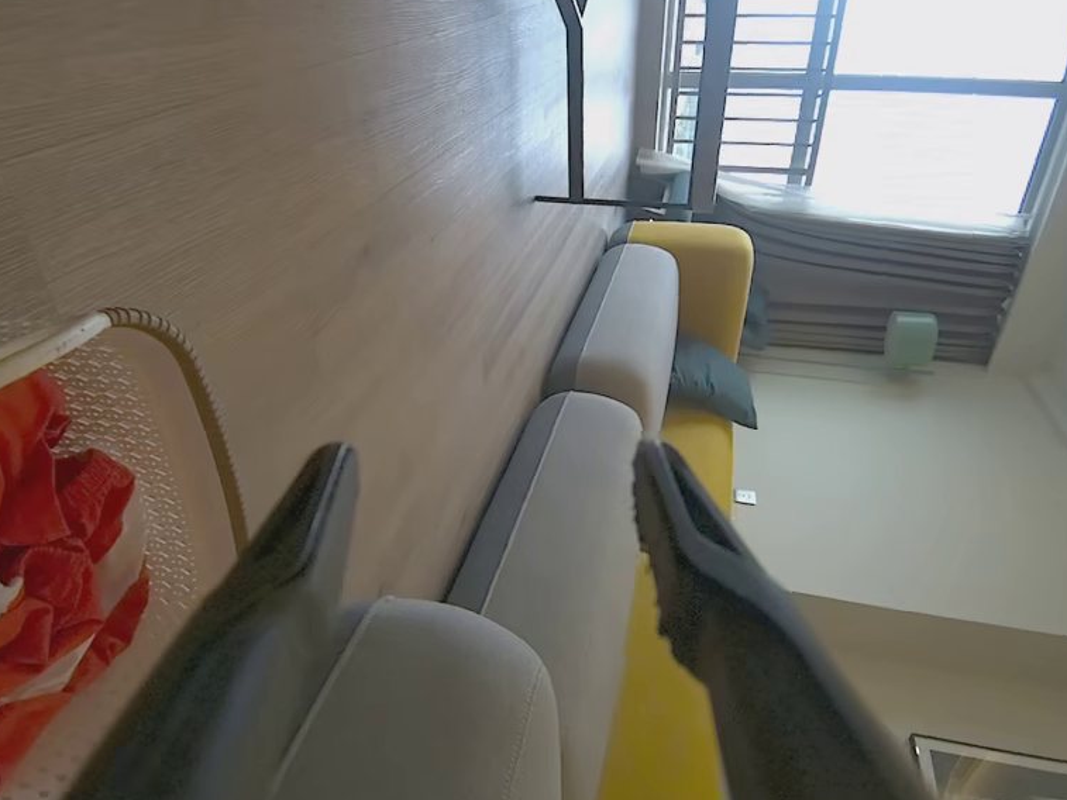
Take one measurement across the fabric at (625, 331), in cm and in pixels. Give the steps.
Real size ~ 34.9 cm
Opposite edges: (575, 312), (671, 349)
Size in the image = sqrt((671 - 575)**2 + (349 - 312)**2) = 103 px
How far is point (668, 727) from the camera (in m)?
1.687
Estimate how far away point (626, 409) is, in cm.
191.6
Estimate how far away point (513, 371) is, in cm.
180.1
